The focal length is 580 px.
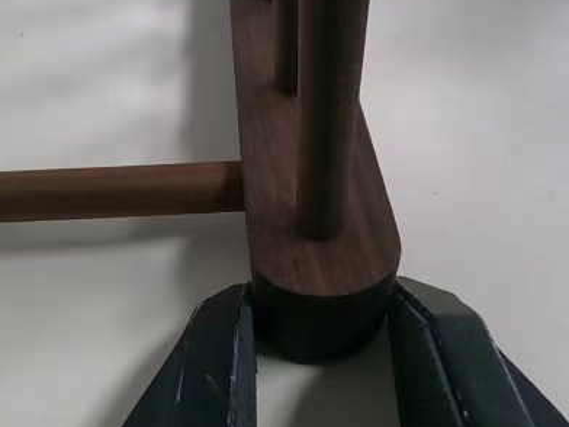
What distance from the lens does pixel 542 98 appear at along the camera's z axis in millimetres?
150

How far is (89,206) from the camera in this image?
0.343 ft

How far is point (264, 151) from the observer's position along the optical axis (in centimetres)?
10.3

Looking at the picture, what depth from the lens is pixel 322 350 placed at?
94 mm

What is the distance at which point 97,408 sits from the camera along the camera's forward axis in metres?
0.09

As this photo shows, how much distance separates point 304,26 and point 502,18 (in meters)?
0.13

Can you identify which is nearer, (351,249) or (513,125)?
(351,249)

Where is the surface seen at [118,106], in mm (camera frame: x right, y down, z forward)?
(-43, -28, 149)

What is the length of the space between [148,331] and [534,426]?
66 millimetres

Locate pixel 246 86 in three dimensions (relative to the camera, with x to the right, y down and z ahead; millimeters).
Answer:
(-8, -25, 117)

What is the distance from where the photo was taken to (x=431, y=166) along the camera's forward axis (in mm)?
132

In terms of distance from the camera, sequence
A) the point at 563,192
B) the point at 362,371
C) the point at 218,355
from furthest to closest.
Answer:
the point at 563,192
the point at 362,371
the point at 218,355

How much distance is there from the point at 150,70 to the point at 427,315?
112 millimetres

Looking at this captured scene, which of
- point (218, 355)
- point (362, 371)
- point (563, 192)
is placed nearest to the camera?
point (218, 355)

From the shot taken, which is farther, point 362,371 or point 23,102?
point 23,102

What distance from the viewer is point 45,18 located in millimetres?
183

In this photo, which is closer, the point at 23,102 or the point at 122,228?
the point at 122,228

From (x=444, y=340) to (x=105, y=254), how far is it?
0.232 ft

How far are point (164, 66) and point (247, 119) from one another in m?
0.06

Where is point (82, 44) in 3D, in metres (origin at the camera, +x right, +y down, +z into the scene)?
(-0.060, -0.050, 0.171)

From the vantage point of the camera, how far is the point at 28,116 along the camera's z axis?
0.487 feet

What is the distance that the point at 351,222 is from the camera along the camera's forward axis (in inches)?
3.56

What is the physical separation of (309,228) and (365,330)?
20 mm
